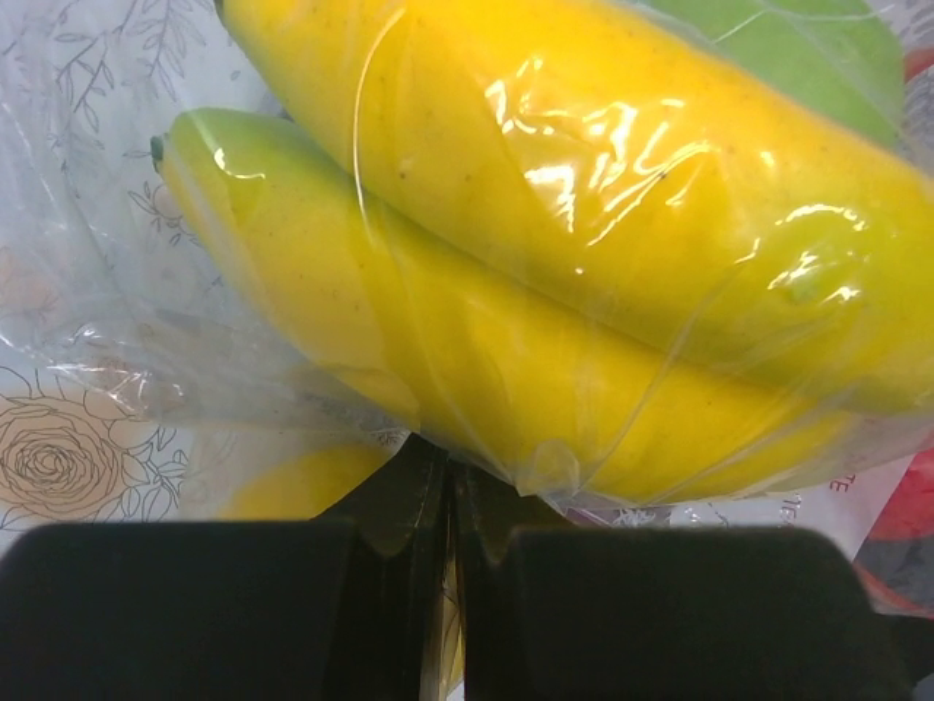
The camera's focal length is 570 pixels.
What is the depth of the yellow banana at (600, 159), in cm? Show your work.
Real size: about 3.9 cm
Opposite edges: (531, 286), (670, 34)
Apparent size = sqrt((670 - 531)^2 + (286 - 34)^2) = 288 px
Depth = focal length * real size / apparent size = 570 * 3.9 / 288 = 7.7 cm
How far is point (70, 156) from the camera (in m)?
0.148
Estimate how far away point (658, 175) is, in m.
0.075
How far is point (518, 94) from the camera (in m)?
0.074
